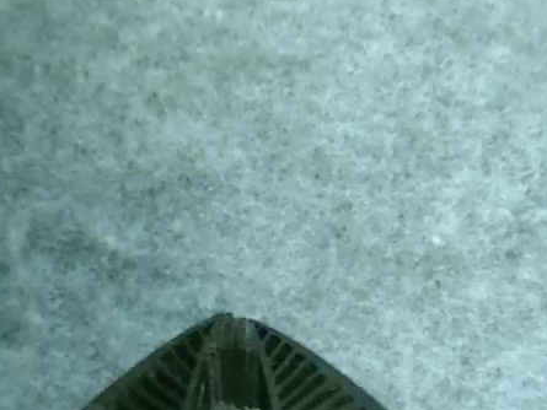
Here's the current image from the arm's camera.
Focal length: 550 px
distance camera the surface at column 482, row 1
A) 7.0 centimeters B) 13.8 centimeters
B
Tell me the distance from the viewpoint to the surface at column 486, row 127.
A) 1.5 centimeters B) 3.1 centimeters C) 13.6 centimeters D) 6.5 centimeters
C
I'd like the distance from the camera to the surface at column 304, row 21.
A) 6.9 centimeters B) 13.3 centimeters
B
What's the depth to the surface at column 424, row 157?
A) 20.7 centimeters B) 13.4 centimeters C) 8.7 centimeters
B
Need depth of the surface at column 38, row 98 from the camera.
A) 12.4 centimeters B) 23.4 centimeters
A
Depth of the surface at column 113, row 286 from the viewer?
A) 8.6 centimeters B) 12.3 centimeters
B
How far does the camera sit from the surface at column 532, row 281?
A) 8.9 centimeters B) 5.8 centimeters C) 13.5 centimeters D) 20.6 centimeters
C
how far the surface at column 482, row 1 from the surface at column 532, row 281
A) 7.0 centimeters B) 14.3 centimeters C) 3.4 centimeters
A
